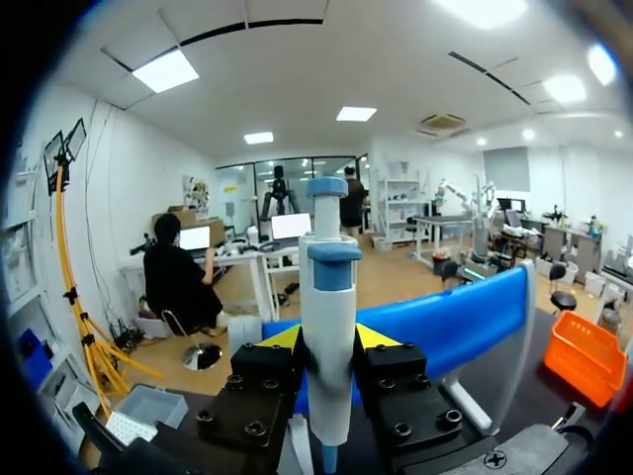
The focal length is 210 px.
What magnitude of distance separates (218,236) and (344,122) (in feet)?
10.32

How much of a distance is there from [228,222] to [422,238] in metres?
4.91

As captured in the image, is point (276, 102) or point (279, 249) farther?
point (276, 102)

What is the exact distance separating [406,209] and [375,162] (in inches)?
50.30

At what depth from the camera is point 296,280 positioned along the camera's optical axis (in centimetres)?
300.4

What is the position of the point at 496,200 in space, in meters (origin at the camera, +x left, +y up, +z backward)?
(-2.488, 0.694, -2.292)

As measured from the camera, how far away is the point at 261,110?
271.9 centimetres

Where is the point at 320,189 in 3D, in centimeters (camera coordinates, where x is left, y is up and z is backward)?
(0.3, 2.7, -9.5)

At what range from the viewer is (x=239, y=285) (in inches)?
113.59

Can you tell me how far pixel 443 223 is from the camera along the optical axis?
265.2 cm

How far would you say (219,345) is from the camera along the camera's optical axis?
4.980 ft

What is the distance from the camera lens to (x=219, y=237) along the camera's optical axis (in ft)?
10.29

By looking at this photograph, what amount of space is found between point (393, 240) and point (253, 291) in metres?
3.04

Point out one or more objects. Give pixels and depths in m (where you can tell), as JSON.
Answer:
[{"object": "stand", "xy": [464, 316], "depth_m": 0.134}, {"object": "orange bin", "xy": [591, 356]}, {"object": "pipette", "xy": [329, 286], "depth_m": 0.086}]

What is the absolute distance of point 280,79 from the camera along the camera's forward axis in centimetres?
190.8

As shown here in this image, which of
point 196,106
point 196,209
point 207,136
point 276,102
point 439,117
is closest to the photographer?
point 196,106

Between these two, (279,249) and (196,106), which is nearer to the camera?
(279,249)

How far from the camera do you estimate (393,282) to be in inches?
104.66
